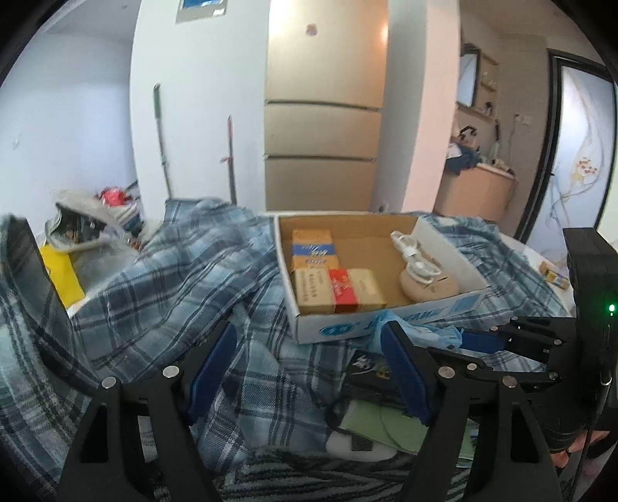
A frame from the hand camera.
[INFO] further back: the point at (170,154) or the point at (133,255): The point at (170,154)
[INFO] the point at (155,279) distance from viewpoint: 20.6 cm
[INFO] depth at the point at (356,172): 105.7 cm
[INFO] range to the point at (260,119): 127.0 cm
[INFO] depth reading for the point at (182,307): 20.6 cm
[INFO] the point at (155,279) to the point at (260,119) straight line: 140.0 cm
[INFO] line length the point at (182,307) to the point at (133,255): 12.5 cm
